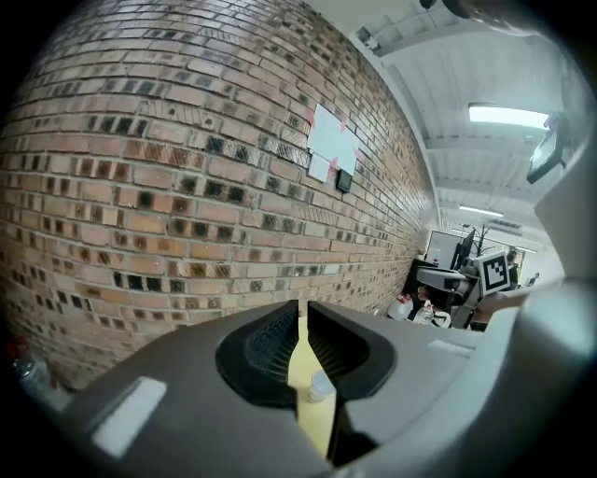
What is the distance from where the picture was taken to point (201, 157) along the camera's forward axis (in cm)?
30.6

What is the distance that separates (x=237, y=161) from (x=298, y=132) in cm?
24.6

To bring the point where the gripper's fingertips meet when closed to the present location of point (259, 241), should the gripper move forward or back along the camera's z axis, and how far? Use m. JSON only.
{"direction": "forward", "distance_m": 0.349}

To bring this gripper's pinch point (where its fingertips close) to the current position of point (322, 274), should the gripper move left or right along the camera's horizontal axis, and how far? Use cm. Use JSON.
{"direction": "right", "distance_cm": 10.2}

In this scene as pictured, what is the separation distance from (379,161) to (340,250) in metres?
0.62

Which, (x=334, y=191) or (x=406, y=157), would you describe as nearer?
(x=334, y=191)

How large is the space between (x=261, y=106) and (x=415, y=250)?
259.1 centimetres

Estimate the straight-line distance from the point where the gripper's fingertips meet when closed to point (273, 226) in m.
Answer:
0.39

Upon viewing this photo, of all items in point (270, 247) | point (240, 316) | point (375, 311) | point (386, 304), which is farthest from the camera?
point (386, 304)

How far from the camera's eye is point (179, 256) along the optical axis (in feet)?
1.07

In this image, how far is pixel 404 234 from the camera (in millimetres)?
1315

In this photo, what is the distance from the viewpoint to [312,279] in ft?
2.10

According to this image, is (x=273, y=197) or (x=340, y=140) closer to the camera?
(x=273, y=197)

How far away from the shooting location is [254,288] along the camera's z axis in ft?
1.58

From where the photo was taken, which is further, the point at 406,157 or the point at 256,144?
the point at 406,157

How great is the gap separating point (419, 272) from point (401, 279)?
78.70 inches

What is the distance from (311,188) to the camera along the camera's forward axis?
0.52 m

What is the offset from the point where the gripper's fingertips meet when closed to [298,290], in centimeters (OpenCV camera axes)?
(-1.5, 20.0, 49.6)

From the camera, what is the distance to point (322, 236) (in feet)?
2.01

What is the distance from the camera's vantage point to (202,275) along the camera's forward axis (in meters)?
0.37

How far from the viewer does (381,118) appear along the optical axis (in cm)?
70.8

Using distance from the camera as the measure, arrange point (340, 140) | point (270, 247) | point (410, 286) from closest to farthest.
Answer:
point (270, 247) < point (340, 140) < point (410, 286)

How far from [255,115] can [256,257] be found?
1.509 ft

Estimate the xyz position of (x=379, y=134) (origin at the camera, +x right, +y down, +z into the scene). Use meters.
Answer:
(0.507, -0.634, 0.720)

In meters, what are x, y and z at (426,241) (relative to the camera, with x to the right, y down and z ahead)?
(2.795, 0.158, 2.488)

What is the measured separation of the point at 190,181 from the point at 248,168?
0.548ft

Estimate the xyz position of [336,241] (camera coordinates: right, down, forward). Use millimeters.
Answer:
(178, 35, 675)
